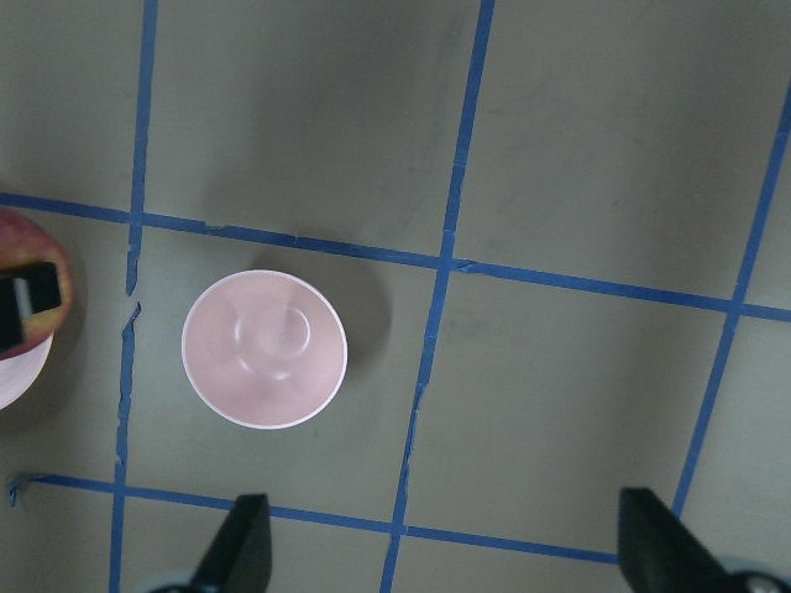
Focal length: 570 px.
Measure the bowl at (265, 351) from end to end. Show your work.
Real span ~ 11.8 cm
Endpoints: (182, 349), (346, 349)
Span in the image = 346 - 182 = 164 px
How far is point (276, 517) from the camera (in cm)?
50.0
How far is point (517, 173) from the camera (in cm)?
43.4
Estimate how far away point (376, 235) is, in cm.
44.6
